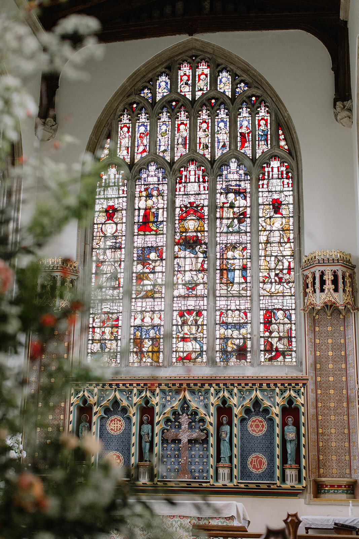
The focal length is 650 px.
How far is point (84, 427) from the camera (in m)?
9.391
